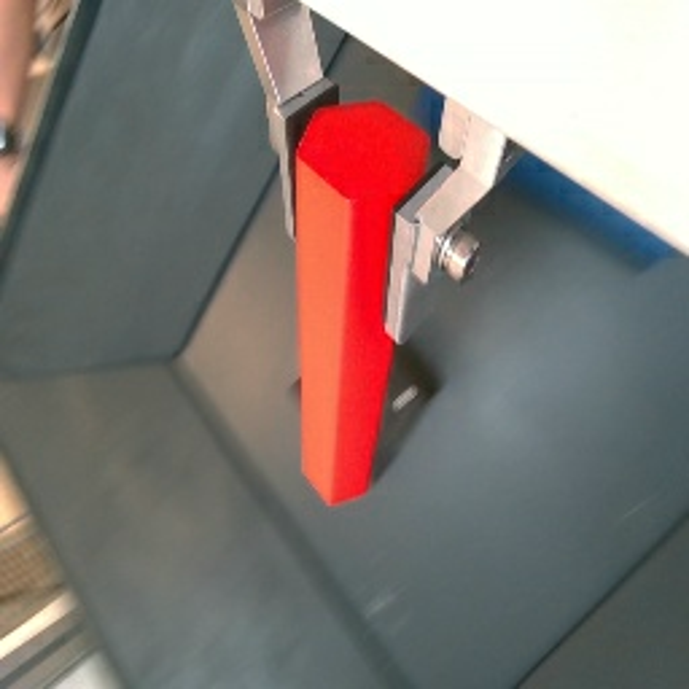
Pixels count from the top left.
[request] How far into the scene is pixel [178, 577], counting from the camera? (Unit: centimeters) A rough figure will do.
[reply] 47 cm.
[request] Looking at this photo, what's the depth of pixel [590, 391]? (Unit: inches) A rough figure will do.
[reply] 15 in.
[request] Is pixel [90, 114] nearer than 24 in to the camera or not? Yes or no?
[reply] Yes.
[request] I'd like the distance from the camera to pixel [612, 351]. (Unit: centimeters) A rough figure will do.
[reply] 38 cm.
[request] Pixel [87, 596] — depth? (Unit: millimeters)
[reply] 448 mm.
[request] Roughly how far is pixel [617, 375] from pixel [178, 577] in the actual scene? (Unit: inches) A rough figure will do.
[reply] 19 in.
